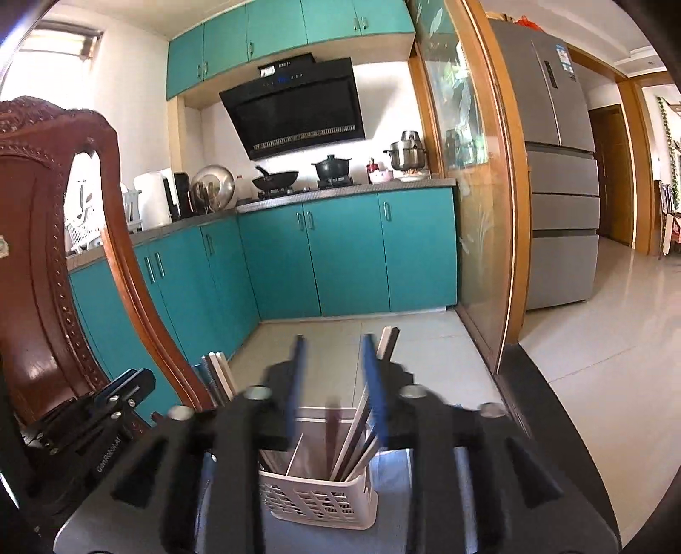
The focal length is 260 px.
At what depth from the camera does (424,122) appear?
1.566 meters

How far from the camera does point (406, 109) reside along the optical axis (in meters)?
1.602

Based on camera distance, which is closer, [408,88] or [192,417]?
[192,417]

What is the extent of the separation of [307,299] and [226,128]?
4.981ft

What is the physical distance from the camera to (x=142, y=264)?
749 millimetres

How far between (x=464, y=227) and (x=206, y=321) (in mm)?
1409

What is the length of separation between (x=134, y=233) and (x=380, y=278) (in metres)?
1.270

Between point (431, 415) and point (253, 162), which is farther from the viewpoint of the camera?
point (253, 162)

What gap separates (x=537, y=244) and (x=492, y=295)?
53.4 centimetres

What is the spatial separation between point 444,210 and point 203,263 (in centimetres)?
129.1

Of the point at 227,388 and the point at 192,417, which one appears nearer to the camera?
the point at 192,417

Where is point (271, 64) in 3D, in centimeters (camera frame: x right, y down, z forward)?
(-45.5, -143.5, 130.1)

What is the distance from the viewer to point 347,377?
3.679 ft

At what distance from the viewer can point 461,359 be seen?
109.9cm

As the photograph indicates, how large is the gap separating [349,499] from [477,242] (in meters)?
1.230

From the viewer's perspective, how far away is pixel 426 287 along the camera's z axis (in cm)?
150.9

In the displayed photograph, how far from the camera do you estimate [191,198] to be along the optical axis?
127.4 cm

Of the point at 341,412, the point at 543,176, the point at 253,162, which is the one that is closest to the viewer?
the point at 341,412

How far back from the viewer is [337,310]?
5.325 feet

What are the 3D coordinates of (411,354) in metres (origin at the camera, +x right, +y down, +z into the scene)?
(0.360, 0.380, 1.215)

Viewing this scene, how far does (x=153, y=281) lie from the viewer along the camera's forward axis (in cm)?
80.1

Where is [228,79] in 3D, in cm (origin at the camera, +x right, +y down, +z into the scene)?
(-77.5, -139.3, 133.2)

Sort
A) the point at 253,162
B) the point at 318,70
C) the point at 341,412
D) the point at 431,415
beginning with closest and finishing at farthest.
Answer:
the point at 431,415, the point at 341,412, the point at 318,70, the point at 253,162

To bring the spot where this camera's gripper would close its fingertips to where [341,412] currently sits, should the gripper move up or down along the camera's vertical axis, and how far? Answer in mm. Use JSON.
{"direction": "down", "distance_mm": 93}

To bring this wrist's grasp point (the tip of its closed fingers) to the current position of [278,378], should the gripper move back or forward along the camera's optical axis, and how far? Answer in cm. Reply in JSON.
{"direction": "back", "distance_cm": 3.7}

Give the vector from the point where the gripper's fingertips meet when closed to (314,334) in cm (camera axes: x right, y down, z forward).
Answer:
(-14.0, 30.0, 138.3)

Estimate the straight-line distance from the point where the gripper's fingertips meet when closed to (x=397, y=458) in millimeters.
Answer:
285
